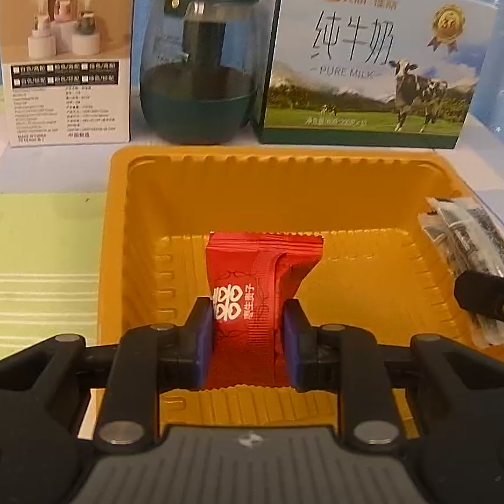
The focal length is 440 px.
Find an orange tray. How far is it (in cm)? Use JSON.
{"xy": [382, 276], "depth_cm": 32.8}
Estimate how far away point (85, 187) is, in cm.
37.5
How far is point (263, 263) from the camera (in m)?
0.150
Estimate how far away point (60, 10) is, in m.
0.348
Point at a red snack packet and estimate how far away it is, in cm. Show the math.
Pixel: (255, 271)
Edges: (264, 233), (264, 386)
Apparent size = 386 − 233 = 153 px
Physical size ≈ 5.5 cm
Depth = focal length × physical size ÷ apparent size = 440 × 5.5 ÷ 153 = 15.8 cm
